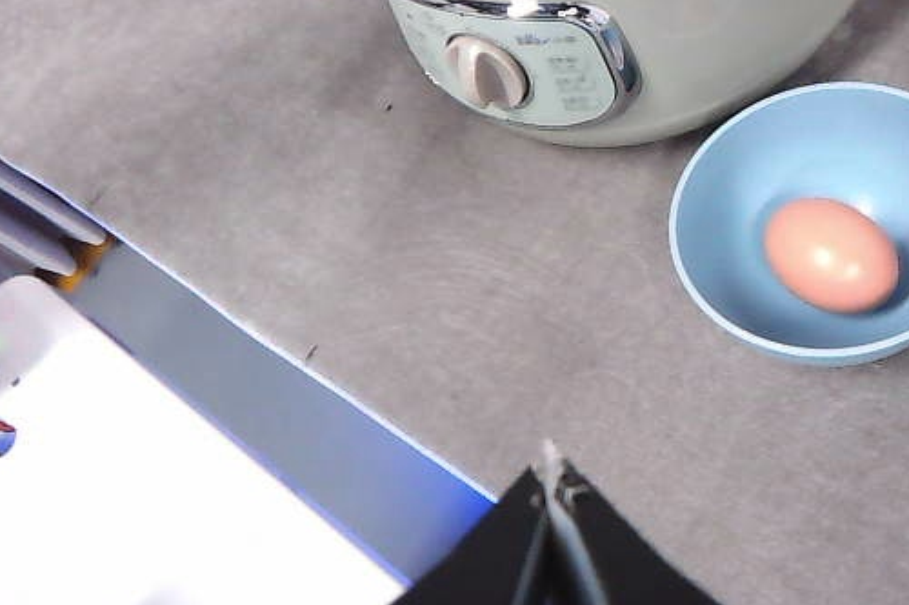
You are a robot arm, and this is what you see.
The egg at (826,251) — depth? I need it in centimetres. It's 33.3 centimetres away.
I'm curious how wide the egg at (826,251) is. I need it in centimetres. 5.6 centimetres or so.
